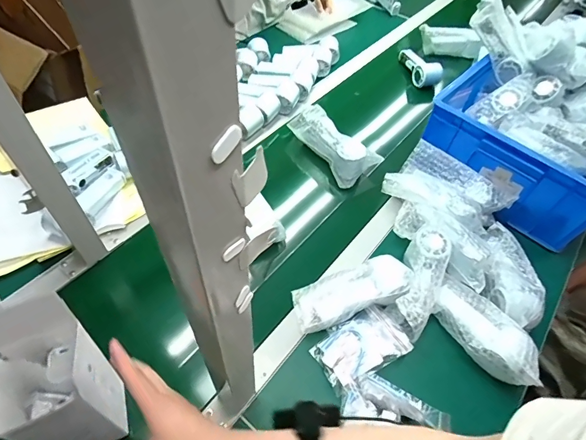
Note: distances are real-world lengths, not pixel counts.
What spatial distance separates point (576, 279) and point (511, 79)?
1.967 feet

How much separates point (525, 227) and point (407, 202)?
0.240 meters

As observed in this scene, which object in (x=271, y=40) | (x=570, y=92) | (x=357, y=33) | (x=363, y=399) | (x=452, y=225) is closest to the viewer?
(x=363, y=399)

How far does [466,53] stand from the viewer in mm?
1081

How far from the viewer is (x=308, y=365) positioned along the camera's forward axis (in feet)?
1.804

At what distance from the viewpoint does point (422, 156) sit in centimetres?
74.4

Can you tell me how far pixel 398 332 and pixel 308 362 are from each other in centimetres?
14.3

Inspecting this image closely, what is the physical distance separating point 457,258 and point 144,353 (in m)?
0.523

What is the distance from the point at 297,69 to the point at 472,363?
77.7 centimetres

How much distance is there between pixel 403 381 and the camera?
23.99 inches

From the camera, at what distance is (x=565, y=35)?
0.707 m

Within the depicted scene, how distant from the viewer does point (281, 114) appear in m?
0.880

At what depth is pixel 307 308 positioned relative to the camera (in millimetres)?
552

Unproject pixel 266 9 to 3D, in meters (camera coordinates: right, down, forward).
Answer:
(-0.078, -0.616, 1.099)

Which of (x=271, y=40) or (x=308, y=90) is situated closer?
(x=308, y=90)

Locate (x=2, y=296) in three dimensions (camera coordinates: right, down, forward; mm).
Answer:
(-451, 118, 583)

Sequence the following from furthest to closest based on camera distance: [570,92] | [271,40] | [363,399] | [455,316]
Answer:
[271,40] > [570,92] > [455,316] > [363,399]

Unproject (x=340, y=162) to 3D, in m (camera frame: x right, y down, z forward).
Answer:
(0.096, -0.116, 0.761)

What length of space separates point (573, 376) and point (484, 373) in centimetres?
57.9

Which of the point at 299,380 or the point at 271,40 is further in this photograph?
the point at 271,40

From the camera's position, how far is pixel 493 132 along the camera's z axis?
2.106 ft

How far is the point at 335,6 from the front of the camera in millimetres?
1106
